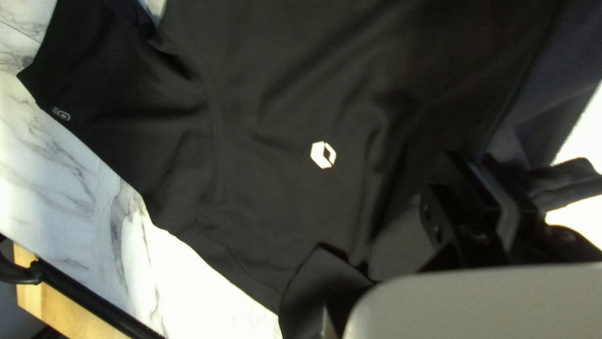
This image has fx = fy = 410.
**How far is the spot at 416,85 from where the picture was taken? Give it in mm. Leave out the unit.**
280

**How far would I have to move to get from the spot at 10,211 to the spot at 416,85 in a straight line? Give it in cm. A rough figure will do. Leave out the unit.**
52

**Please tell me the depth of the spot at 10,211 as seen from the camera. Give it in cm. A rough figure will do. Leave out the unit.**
52

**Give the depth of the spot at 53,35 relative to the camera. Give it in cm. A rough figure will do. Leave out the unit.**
36

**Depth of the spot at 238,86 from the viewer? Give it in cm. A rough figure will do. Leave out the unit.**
33

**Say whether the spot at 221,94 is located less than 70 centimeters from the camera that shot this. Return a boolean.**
True

